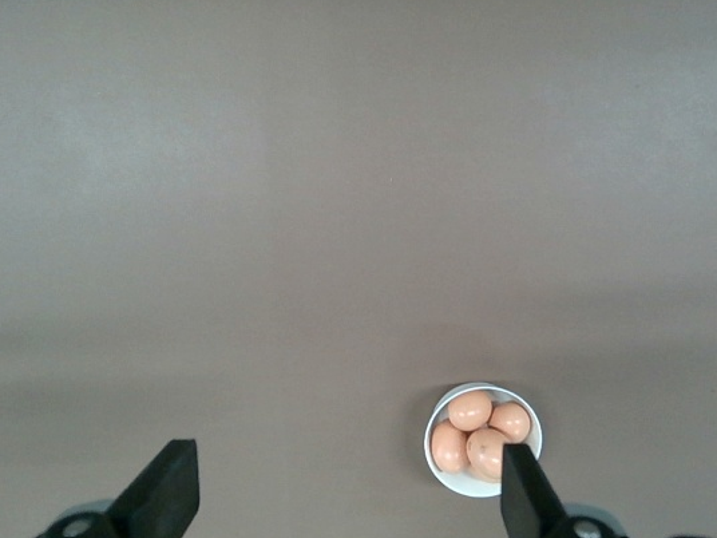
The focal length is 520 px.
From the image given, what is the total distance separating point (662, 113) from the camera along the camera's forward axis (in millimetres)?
507

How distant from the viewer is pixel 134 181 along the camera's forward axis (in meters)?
0.539

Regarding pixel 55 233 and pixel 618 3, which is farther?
pixel 55 233

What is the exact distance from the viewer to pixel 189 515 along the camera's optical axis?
0.484ft

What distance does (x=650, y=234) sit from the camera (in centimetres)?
52.4

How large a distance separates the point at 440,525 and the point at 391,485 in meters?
0.074

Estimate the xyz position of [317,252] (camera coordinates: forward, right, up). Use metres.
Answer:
(0.541, -0.042, 0.017)

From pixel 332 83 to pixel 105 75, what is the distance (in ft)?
0.743

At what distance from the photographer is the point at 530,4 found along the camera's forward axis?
0.499m

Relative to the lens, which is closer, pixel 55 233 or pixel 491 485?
pixel 491 485

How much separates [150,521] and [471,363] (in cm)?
46.2

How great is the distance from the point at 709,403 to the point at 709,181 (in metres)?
0.243

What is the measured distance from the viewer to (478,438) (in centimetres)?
49.9

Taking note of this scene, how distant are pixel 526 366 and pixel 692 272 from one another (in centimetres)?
20.2

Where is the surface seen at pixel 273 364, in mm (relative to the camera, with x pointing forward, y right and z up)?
(559, -90, -102)

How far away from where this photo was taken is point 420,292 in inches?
21.34

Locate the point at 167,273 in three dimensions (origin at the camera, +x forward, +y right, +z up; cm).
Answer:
(55.0, -19.8, -0.5)

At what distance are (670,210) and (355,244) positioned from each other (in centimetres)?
33.2

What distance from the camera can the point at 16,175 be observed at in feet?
1.781

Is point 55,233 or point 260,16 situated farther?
point 55,233

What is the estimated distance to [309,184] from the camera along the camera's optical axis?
1.744 feet
